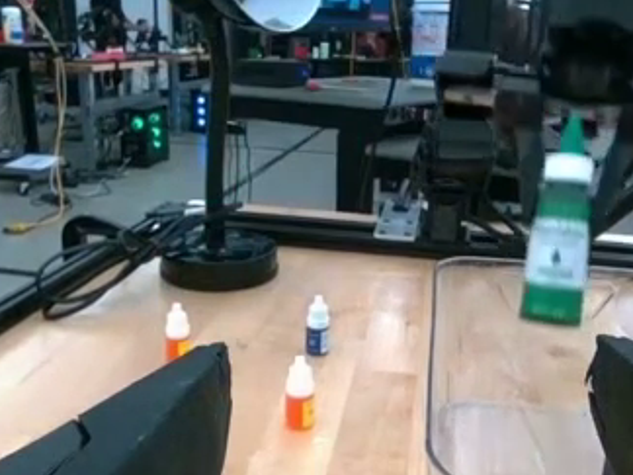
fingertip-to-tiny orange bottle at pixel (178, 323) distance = 40.5cm.
